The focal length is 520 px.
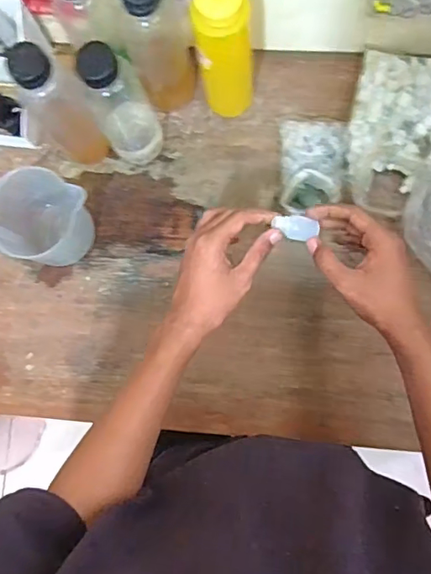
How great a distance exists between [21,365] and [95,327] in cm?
10.8

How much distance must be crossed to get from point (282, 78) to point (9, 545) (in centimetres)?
60.2

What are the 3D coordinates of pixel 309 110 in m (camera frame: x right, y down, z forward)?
(0.121, -0.227, 0.679)

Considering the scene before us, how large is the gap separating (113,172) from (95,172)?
31 mm

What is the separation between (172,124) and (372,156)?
25.5 cm

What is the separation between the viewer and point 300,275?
629 mm

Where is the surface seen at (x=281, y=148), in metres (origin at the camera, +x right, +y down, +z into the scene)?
(0.083, -0.173, 0.661)

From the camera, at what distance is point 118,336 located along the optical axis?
63.8 cm

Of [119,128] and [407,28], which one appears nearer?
[119,128]

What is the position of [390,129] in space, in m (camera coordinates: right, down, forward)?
(0.213, -0.191, 0.641)

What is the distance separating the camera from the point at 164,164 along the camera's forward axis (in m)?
0.678

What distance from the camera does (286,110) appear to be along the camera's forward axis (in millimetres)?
668

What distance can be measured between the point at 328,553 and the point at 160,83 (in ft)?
1.755

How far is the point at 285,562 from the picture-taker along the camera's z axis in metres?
0.284

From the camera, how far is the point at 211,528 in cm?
33.0

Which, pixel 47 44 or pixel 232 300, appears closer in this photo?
pixel 232 300

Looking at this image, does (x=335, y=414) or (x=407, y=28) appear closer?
(x=335, y=414)

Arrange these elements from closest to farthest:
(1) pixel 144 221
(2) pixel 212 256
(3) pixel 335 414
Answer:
(2) pixel 212 256, (3) pixel 335 414, (1) pixel 144 221

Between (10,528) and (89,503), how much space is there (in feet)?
0.231

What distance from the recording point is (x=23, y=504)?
0.373 metres

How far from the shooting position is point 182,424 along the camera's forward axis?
654mm

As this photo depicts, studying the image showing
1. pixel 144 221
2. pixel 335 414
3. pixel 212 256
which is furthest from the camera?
pixel 144 221

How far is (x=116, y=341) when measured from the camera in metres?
0.638
